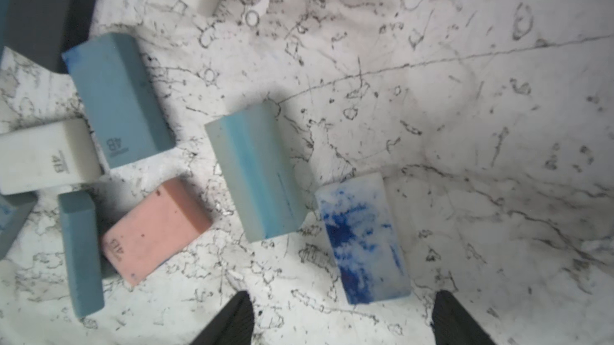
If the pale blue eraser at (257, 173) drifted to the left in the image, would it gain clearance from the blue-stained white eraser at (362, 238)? yes
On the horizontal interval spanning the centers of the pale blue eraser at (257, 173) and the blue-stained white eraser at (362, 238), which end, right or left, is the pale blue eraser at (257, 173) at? left
